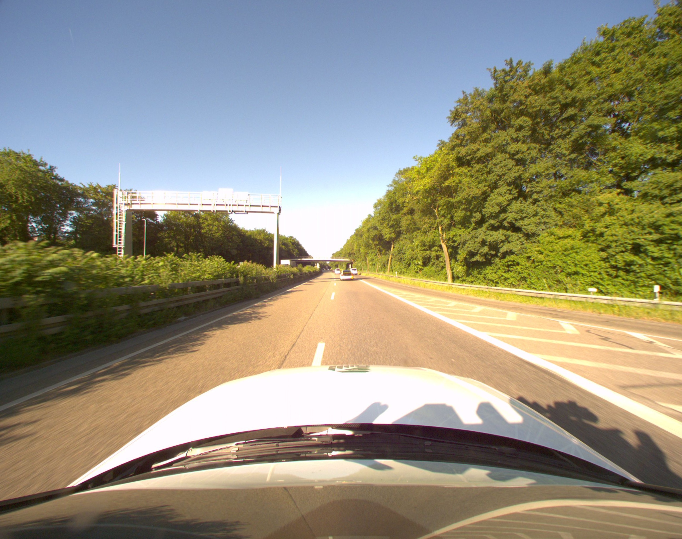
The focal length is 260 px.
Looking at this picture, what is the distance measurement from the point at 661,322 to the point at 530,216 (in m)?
9.31

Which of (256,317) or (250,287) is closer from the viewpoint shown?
(256,317)

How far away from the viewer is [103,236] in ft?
140

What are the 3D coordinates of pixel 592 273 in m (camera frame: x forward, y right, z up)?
(12.85, 12.42, -0.26)

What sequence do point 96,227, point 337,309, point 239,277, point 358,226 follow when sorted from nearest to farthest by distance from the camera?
point 337,309
point 239,277
point 96,227
point 358,226

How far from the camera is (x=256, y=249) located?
75.4m

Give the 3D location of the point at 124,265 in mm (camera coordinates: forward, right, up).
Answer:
(6221, -5406, 62)

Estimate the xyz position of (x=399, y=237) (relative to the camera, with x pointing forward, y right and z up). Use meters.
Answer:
(42.91, 9.03, 5.01)

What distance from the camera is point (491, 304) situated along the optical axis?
1228 centimetres

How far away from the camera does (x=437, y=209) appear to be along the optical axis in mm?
24100

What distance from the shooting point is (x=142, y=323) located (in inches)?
259

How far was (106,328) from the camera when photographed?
5.56 m

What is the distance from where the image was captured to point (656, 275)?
10.5 meters

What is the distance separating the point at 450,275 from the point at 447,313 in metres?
18.1

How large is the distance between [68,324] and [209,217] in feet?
218

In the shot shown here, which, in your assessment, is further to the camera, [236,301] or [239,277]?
[239,277]

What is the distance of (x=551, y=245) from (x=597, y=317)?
263 inches

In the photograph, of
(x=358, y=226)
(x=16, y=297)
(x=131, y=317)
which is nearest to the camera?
(x=16, y=297)

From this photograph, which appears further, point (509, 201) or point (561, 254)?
point (509, 201)

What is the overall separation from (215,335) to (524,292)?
15.0m

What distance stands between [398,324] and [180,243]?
203ft

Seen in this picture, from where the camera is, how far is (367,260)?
2866 inches

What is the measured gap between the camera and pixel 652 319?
8984 mm
